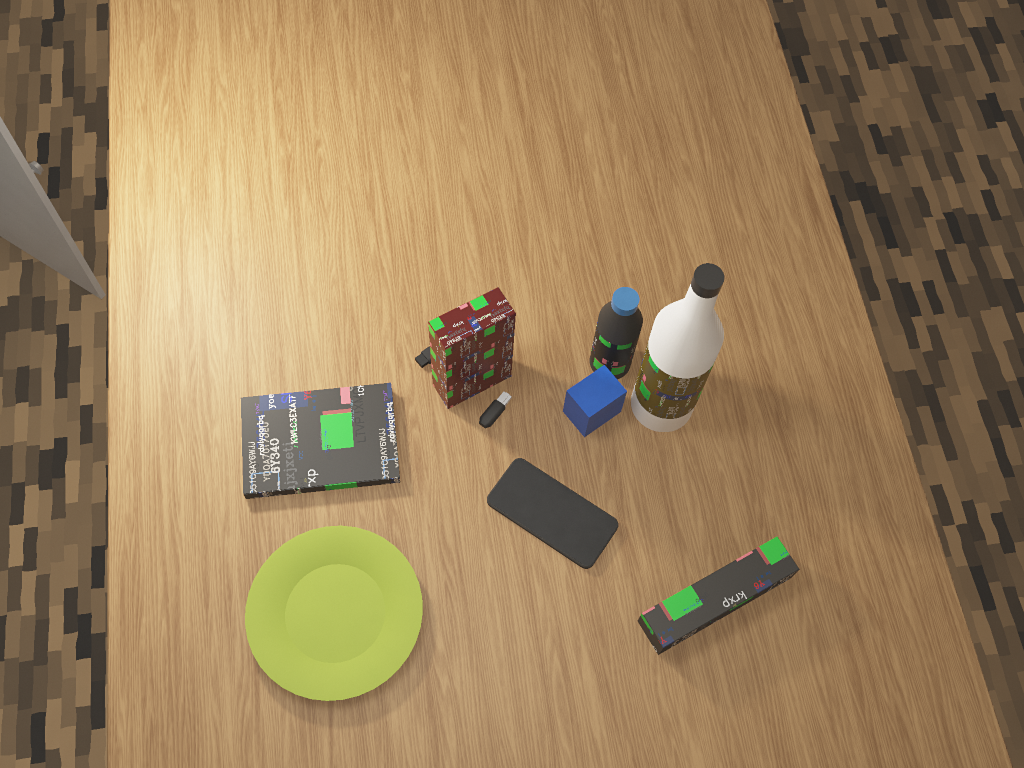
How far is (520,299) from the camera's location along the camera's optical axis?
142.1 cm

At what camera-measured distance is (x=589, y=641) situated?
1239 millimetres

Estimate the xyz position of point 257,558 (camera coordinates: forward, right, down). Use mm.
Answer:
(1267, -287, 197)

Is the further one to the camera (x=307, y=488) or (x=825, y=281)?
(x=825, y=281)

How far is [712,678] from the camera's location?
122.6 cm

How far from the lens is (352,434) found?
1.317m

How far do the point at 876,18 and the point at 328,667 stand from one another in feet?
7.818

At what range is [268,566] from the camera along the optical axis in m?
1.249

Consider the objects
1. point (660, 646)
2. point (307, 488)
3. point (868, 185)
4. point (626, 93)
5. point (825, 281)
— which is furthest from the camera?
point (868, 185)

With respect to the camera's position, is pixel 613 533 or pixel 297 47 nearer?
pixel 613 533

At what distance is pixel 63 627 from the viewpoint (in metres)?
2.164

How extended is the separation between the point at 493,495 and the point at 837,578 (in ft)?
1.323

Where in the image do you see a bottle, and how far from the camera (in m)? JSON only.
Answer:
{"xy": [617, 333], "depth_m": 1.273}

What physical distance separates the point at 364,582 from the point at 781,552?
46.6 centimetres

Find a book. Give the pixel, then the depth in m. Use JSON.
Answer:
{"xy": [318, 440], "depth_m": 1.312}

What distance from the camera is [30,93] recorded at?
2.704 metres

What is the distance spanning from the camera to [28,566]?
87.09 inches

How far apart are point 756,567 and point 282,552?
52.7 cm

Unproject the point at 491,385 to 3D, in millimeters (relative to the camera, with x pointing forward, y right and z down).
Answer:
(1363, -25, 2)
